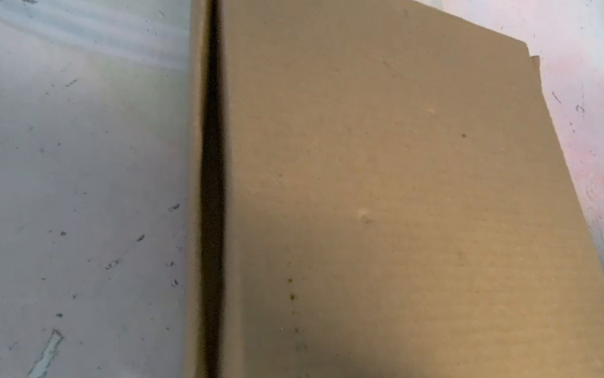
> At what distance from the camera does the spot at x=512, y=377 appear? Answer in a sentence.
The photo places the spot at x=512, y=377 at a depth of 110mm.
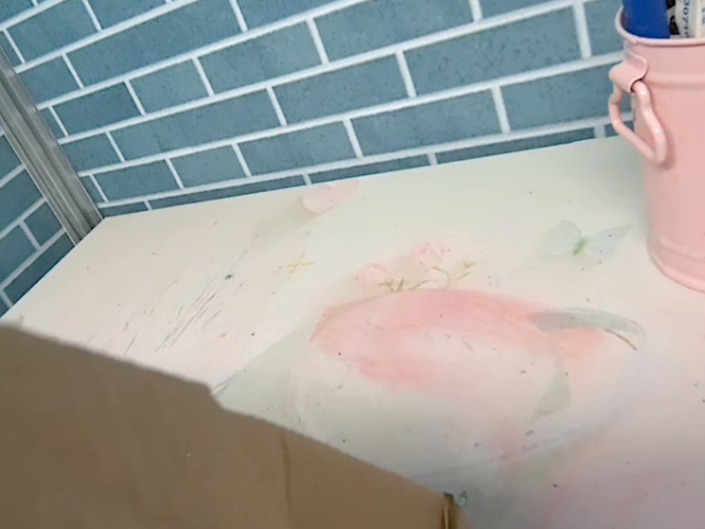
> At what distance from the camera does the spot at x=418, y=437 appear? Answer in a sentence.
The photo places the spot at x=418, y=437 at a depth of 310mm.
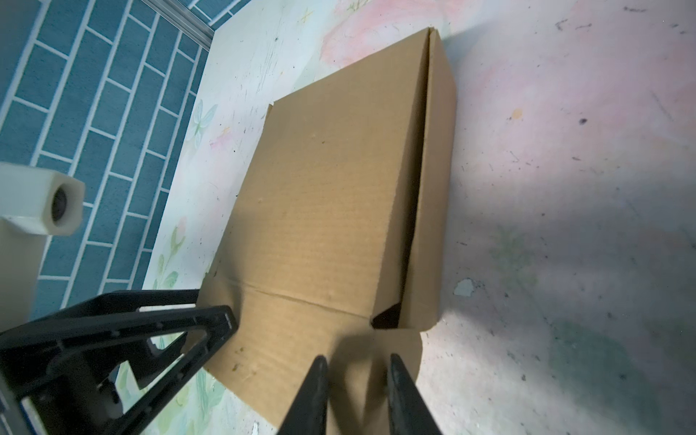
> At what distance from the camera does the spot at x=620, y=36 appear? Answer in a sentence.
The photo places the spot at x=620, y=36 at a depth of 133mm.
